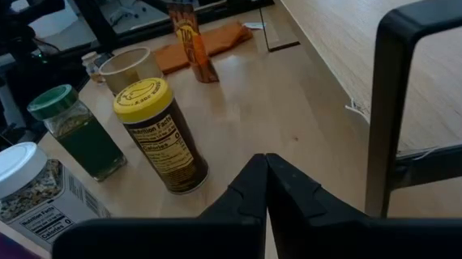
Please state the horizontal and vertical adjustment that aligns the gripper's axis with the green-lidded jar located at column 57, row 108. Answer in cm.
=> left: 19.1 centimeters; down: 2.2 centimeters
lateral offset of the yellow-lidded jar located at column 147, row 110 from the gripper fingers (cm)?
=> left: 8.5 centimeters
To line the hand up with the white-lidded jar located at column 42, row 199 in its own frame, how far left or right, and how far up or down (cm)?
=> left: 15.7 centimeters; down: 6.6 centimeters
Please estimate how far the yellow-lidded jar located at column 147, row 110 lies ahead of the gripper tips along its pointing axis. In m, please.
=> 0.099 meters
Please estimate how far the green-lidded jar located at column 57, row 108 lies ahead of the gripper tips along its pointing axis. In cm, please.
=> 14.4 centimeters
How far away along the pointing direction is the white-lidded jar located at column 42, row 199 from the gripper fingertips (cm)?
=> 6.2 centimeters
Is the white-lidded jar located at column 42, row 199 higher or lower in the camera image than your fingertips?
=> lower
